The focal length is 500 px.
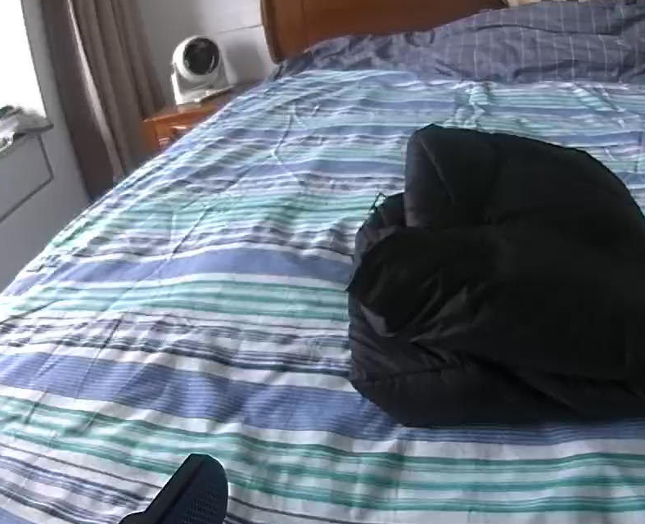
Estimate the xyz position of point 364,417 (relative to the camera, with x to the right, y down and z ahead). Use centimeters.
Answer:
(3.3, 13.1, 41.4)

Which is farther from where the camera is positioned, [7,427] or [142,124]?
[142,124]

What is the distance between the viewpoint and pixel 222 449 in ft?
1.32

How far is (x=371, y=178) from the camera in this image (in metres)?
0.84

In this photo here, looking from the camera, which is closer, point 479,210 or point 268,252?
point 479,210

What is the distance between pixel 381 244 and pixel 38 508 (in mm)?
378

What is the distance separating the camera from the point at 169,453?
0.41 metres

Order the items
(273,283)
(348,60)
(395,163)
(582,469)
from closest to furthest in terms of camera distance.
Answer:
(582,469)
(273,283)
(395,163)
(348,60)

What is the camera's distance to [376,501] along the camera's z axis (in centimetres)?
34.4

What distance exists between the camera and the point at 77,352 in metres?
0.55

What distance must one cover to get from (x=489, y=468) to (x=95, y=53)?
229.8 cm

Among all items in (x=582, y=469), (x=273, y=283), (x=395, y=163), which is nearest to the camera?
(x=582, y=469)

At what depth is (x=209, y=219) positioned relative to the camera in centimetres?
78.9

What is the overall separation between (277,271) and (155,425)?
240 mm

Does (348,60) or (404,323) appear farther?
(348,60)

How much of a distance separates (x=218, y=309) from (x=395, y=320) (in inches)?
11.13

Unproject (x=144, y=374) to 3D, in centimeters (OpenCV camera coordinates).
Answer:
(-18.9, 11.0, 49.8)

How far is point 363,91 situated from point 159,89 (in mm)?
1484

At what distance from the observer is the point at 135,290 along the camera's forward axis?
25.27 inches

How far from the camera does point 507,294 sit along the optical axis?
1.032 feet

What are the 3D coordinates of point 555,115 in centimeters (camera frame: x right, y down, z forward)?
(51.2, -34.8, 104.1)

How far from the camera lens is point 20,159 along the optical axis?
1.90 metres

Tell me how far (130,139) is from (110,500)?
2178 millimetres
